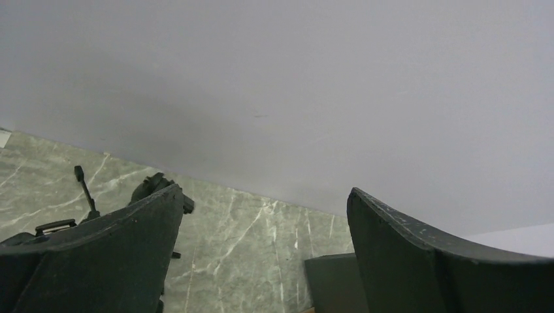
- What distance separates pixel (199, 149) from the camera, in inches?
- Looking through the camera, pixel (199, 149) is about 17.3 in away.
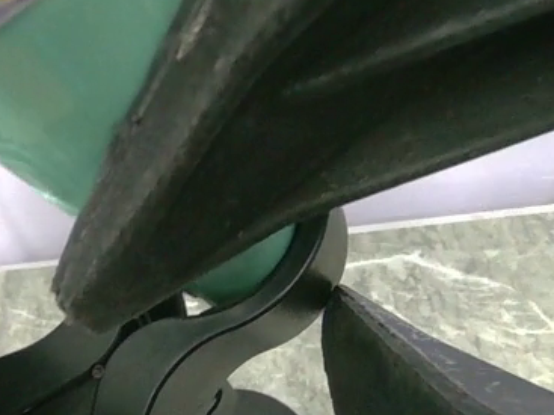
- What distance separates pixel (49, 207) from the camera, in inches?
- Looking through the camera, pixel (49, 207) is about 23.4 in away.
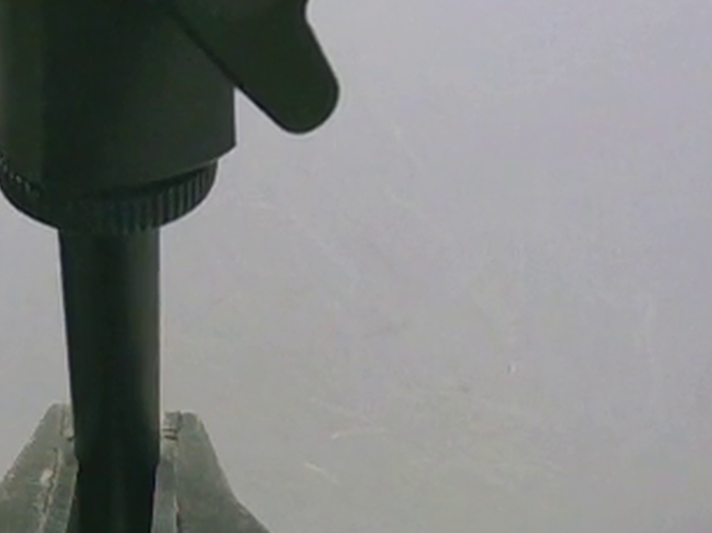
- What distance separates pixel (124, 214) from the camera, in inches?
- Looking through the camera, pixel (124, 214) is about 4.0 in away.
